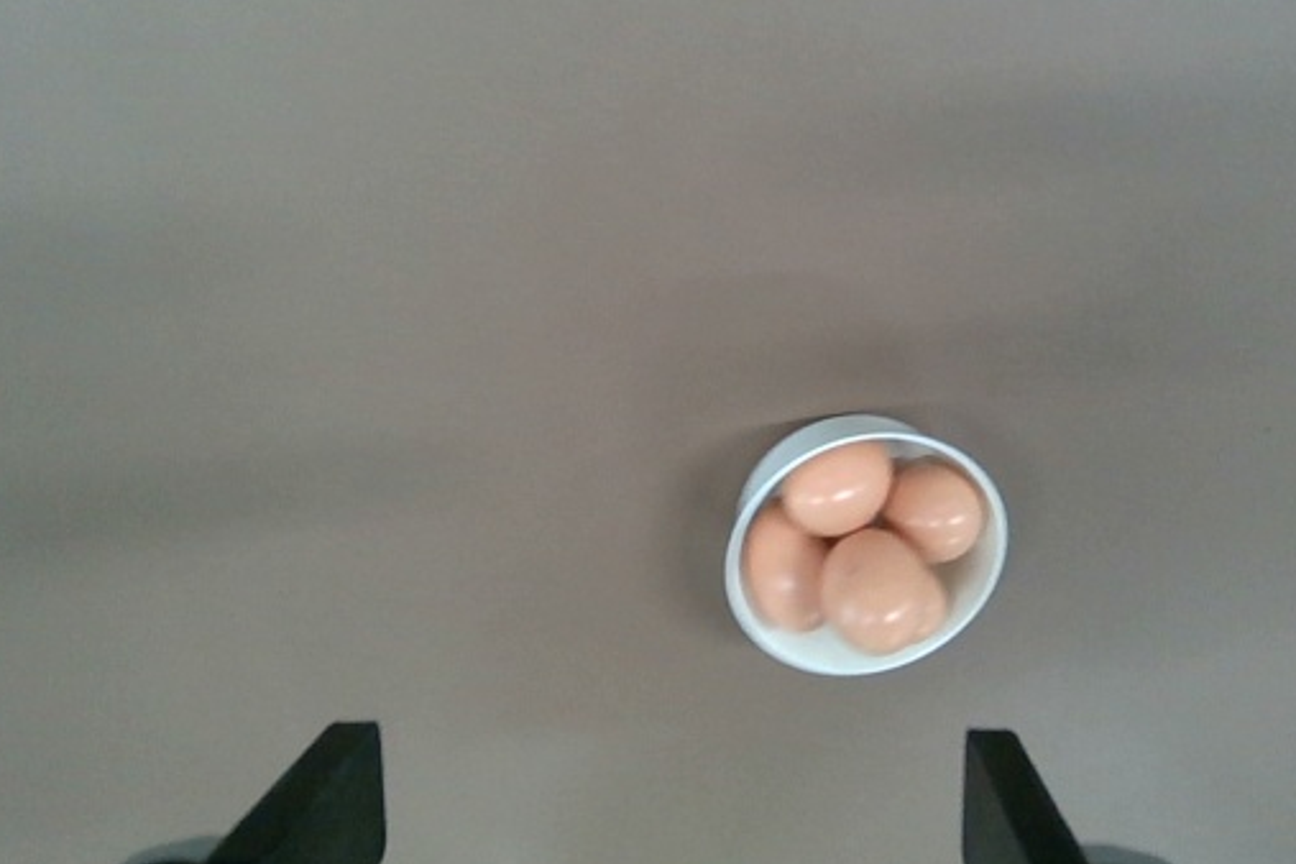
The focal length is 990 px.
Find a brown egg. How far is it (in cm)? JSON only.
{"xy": [880, 591], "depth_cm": 40.0}
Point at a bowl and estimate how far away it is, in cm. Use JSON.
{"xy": [819, 653], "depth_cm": 43.4}
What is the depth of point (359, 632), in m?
0.445
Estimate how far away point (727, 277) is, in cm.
40.4
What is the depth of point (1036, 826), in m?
0.118
